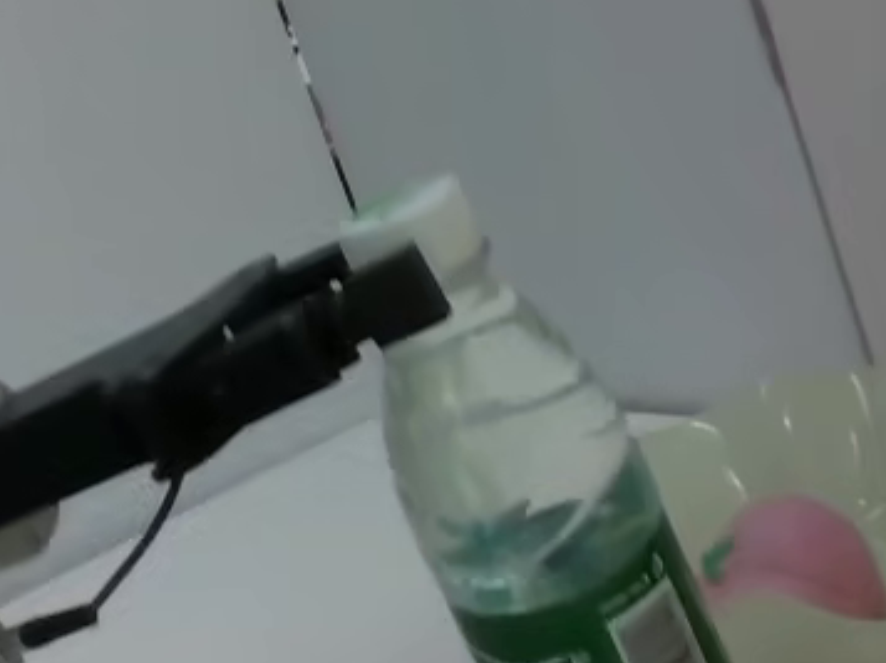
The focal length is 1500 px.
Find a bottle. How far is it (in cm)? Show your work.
Location: (527, 495)
Edge pixels: (438, 579), (651, 478)
Apparent span = sqrt((651 - 438)^2 + (579 - 478)^2) = 236 px
Real span: about 6.0 cm
Distance from the camera = focal length * real span / apparent span = 1500 * 6.0 / 236 = 38.1 cm
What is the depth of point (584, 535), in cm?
36.8
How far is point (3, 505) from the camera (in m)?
0.406
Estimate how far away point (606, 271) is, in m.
0.811
